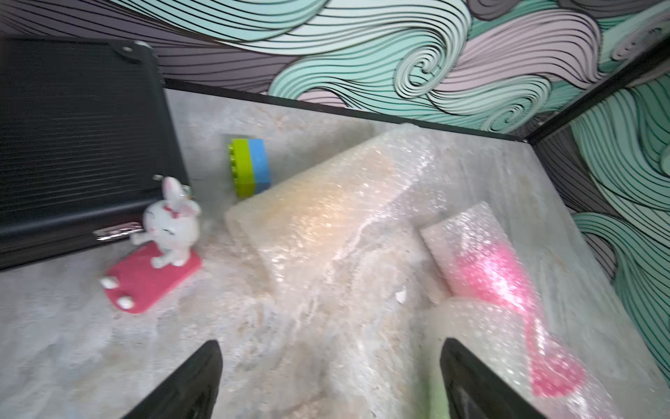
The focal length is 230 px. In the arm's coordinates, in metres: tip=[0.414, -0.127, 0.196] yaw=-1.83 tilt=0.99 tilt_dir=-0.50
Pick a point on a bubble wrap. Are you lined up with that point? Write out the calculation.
Bubble wrap: at (468, 243)
Where the gripper would land if it went straight down: (271, 344)
Offset right in the image: about 0.234 m
Offset up in the image: about 0.109 m
Image right, in the arm's axes = (cos(yaw), sin(yaw)) = (cos(-1.83), sin(-1.83)) = (-0.256, -0.967)
Image up, in the arm's axes = (-sin(yaw), cos(yaw)) = (0.967, -0.256)
Move = offset right * image right + offset up * image up = 0.234 * (-0.256, -0.967) + 0.109 * (0.967, -0.256) = (0.045, -0.254) m
New position = tip + move = (0.414, -0.127) + (0.045, -0.254) = (0.459, -0.381) m
Distance to move = sqrt(0.045^2 + (-0.254)^2) = 0.258 m
Lined up (within 0.02 m)? 0.258 >= 0.02, so no
